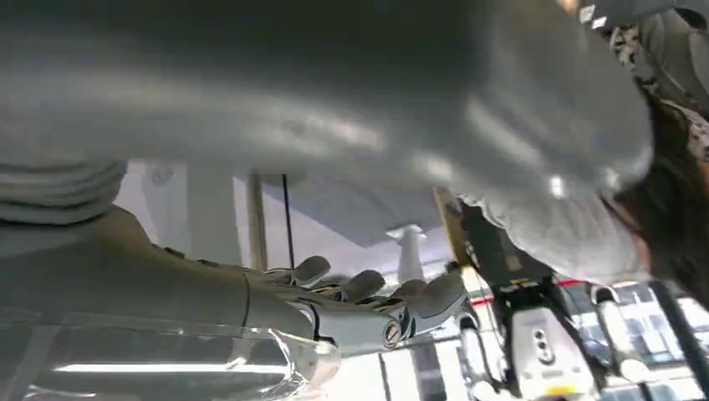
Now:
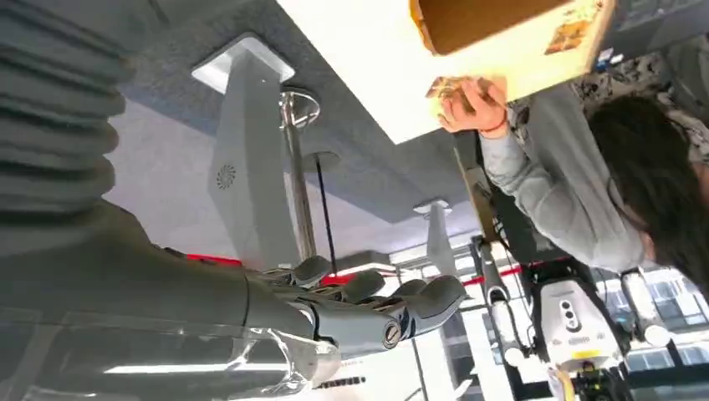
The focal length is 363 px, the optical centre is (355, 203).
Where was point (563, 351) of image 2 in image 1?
[535, 385]
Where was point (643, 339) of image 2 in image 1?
[619, 374]
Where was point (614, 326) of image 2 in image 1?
[589, 359]
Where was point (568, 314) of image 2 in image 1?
[542, 345]
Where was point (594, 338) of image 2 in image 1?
[569, 372]
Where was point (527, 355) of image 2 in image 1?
[497, 390]
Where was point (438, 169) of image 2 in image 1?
[411, 190]
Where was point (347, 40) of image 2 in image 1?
out of view
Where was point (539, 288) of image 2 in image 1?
[511, 315]
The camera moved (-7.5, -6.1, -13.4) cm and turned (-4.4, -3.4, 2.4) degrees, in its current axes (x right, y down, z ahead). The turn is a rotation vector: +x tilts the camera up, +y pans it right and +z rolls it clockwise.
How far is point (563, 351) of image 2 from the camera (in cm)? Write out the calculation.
In image 1: (535, 385)
Lens distortion: small
With the camera's turn undone = (535, 385) rotated by (4.4, 3.4, -2.4) degrees = (563, 348)
Disparity in y = 348 - 351 = -3 px, too small to triangulate
Depth ~ 163.2 cm
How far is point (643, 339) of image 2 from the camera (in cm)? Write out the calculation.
In image 1: (619, 374)
Lens distortion: small
With the camera's turn undone = (619, 374) rotated by (4.4, 3.4, -2.4) degrees = (651, 336)
Disparity in x = 651 - 643 = 8 px, too small to triangulate
Depth ~ 159.2 cm
